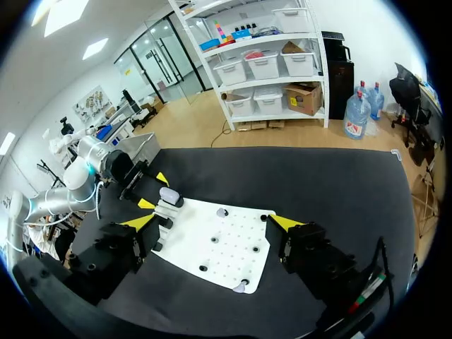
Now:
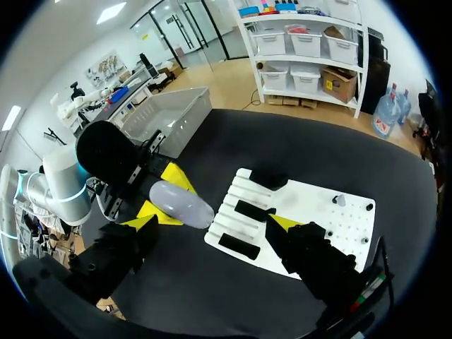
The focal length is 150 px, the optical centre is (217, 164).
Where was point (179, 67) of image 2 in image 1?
[160, 102]
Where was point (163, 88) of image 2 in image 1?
[146, 123]
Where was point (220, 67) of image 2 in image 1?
[197, 99]
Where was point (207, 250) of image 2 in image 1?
hidden
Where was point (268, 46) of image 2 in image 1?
[229, 76]
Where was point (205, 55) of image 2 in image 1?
[182, 89]
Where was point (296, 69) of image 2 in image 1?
[259, 93]
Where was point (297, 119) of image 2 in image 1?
[215, 149]
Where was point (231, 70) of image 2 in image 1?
[207, 101]
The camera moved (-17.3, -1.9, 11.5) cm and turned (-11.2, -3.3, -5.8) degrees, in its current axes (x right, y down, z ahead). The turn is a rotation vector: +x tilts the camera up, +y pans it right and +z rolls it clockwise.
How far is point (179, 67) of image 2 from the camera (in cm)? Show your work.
Same point in image 1: (160, 102)
Lens distortion: too large to triangulate
Depth by eye ≈ 342.4 cm
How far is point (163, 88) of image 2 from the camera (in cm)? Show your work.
Same point in image 1: (146, 123)
Lens distortion: too large to triangulate
Depth by eye ≈ 324.8 cm
